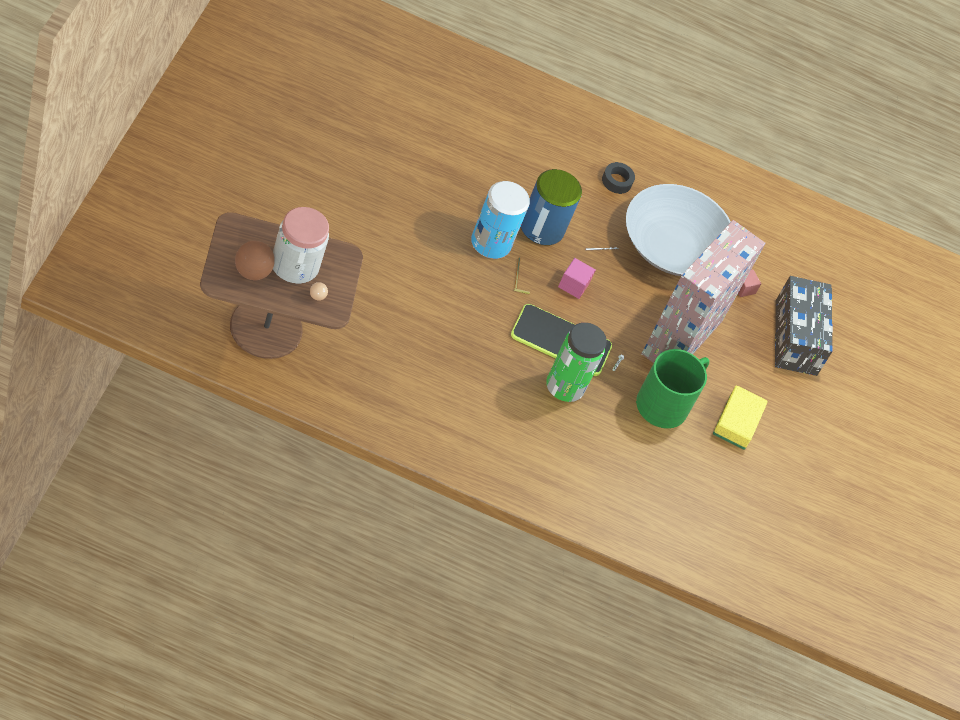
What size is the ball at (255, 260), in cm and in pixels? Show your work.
True size ≈ 5.5 cm
Edges: (235, 260), (274, 260)
Size in the image = 274 - 235 = 39 px
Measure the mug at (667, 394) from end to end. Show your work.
True size ≈ 12.4 cm
Edges: (652, 424), (690, 353)
Size in the image = sqrt((690 - 652)^2 + (424 - 353)^2) = 81 px
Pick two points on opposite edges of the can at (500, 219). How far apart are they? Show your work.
True size ≈ 6.4 cm
Edges: (481, 212), (519, 227)
Size in the image = sqrt((519 - 481)^2 + (227 - 212)^2) = 41 px
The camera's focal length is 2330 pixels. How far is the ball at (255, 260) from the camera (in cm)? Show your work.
Depth = focal length * true size / size in the image = 2330 * 5.5 / 39 = 328.6 cm
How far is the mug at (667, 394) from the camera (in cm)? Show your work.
Depth = focal length * true size / size in the image = 2330 * 12.4 / 81 = 356.7 cm
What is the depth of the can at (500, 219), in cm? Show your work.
Depth = focal length * true size / size in the image = 2330 * 6.4 / 41 = 363.7 cm
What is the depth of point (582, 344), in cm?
345.2
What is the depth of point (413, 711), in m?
4.266
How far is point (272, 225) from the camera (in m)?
3.414
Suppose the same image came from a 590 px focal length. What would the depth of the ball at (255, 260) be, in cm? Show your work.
Depth = focal length * true size / size in the image = 590 * 5.5 / 39 = 83.2 cm
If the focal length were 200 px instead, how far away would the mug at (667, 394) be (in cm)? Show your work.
Depth = focal length * true size / size in the image = 200 * 12.4 / 81 = 30.6 cm
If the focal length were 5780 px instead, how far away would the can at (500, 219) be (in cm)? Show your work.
Depth = focal length * true size / size in the image = 5780 * 6.4 / 41 = 902.2 cm
